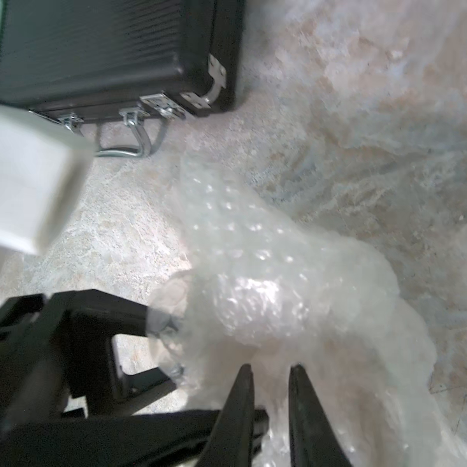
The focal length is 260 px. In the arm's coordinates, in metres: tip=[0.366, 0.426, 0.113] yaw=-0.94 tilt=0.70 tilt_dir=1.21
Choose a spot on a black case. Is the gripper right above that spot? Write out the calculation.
Black case: pixel (87, 55)
Where the gripper would land: (328, 320)
Gap right in the picture ≈ -0.191 m
Gap up in the picture ≈ 0.204 m
Picture right, in the arm's axes = (cos(yaw), sin(yaw)) = (cos(-0.94), sin(-0.94)) = (0.590, -0.808)
Picture up, in the arm's axes = (-sin(yaw), cos(yaw)) = (0.808, 0.590)
Move = gap right * picture right + gap up * picture up = -0.191 * (0.590, -0.808) + 0.204 * (0.808, 0.590) = (0.052, 0.275) m
New position = tip + move = (0.366, 0.426) + (0.052, 0.275) = (0.418, 0.701) m
Length of the move = sqrt(0.052^2 + 0.275^2) = 0.280 m
Lined up (within 0.02 m)? 0.280 >= 0.02, so no
